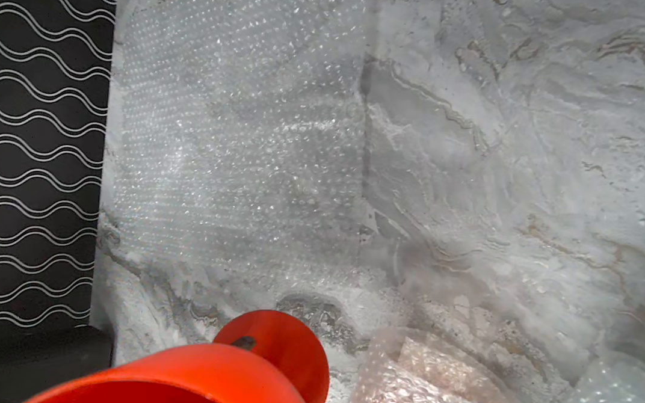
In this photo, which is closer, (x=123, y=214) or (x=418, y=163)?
(x=418, y=163)

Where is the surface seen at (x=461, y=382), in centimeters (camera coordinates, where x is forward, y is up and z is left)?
(28.0, -12.3, -10.0)

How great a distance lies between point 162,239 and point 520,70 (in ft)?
1.40

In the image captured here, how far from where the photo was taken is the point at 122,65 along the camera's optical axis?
1.931 feet

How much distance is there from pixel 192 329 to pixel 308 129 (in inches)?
10.35

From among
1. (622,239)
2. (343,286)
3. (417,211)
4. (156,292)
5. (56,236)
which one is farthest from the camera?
(56,236)

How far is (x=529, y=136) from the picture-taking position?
0.29 m

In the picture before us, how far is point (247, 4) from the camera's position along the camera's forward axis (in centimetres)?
45.3

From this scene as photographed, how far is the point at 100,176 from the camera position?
0.67 meters

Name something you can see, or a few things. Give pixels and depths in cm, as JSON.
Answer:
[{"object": "flat bubble wrap sheet", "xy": [242, 121], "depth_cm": 44.5}]

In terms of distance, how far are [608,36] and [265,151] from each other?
289 millimetres

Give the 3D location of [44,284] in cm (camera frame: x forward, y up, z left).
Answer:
(62.4, -12.4, 43.7)

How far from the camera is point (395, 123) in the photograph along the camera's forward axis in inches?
13.57

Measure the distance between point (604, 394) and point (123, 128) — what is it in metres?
0.60

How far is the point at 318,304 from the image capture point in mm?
372

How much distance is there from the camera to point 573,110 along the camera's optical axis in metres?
0.27

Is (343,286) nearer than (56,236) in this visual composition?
Yes

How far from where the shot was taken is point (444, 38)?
328 millimetres
